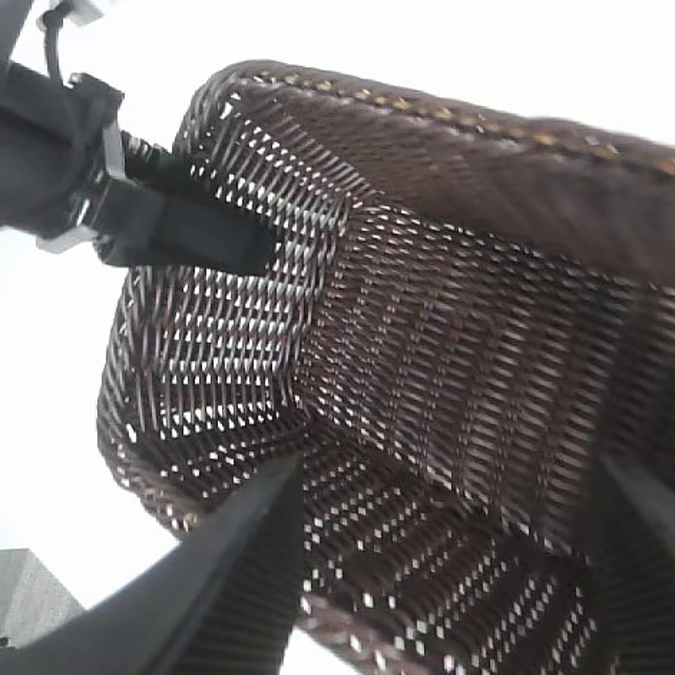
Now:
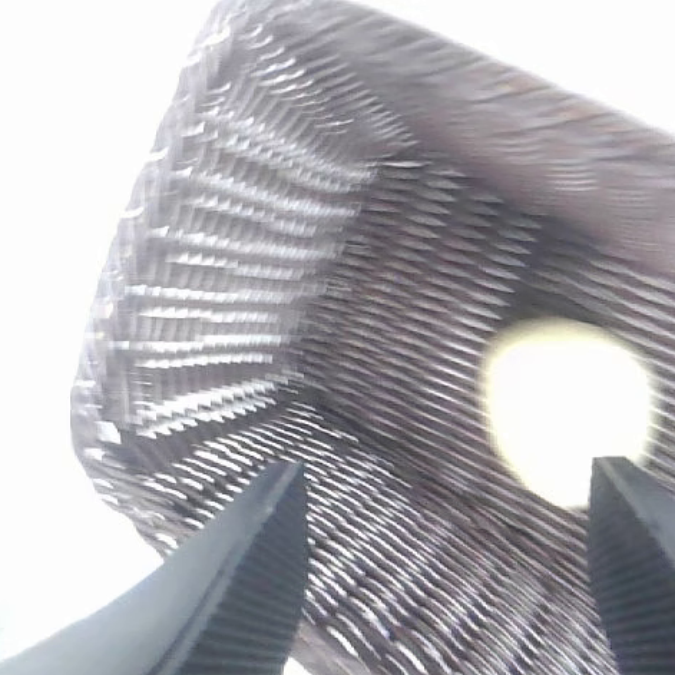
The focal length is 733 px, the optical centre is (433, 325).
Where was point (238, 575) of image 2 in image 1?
on the gripper
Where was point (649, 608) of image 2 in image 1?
on the gripper
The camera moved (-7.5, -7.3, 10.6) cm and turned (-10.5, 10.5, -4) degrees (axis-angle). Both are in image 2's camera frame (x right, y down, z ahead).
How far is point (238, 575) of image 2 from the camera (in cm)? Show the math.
Same point in image 1: it moves with the camera, so can't triangulate
Depth by eye ≈ 9.1 cm
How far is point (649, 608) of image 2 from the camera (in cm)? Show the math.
Same point in image 1: it moves with the camera, so can't triangulate
Depth by eye ≈ 9.1 cm
